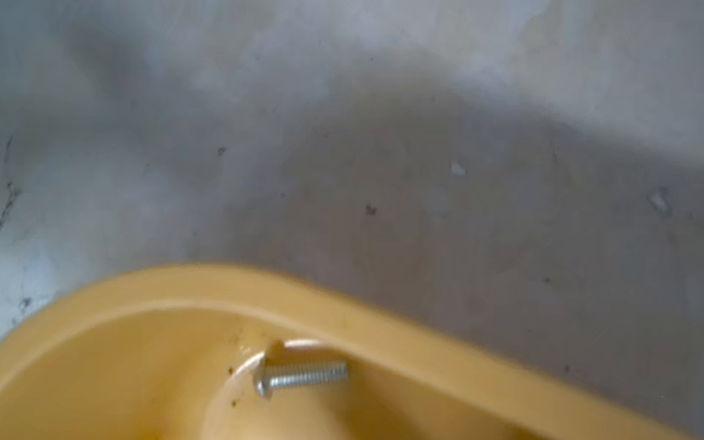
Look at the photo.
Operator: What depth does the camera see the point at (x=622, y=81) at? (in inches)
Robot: Approx. 4.8 in.
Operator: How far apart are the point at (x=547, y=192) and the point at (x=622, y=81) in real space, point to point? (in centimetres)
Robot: Approx. 2.9 cm.
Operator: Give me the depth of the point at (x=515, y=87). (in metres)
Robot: Approx. 0.125 m.
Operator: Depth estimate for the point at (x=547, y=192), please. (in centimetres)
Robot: Approx. 12.2 cm.
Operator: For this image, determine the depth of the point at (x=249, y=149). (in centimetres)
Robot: Approx. 13.2 cm.
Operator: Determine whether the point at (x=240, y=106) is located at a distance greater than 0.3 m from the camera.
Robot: Nope.
